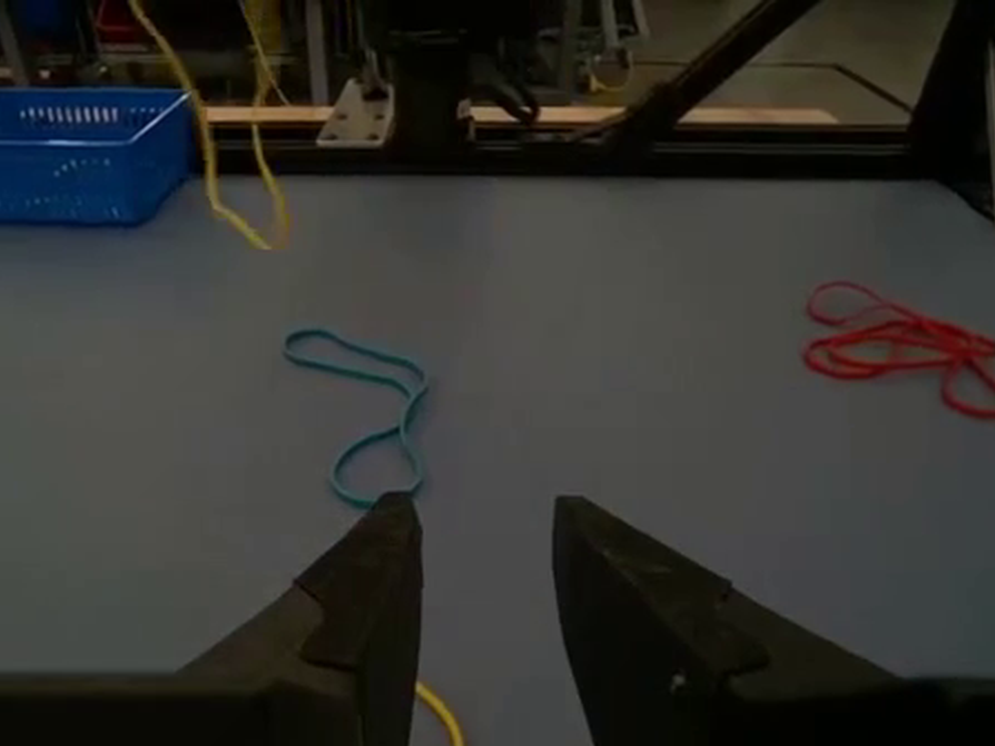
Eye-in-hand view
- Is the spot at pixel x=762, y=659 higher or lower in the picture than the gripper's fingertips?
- lower
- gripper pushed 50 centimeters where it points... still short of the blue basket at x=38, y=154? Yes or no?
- no
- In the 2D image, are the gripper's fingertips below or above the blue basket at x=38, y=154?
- below
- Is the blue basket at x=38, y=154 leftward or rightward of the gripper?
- left
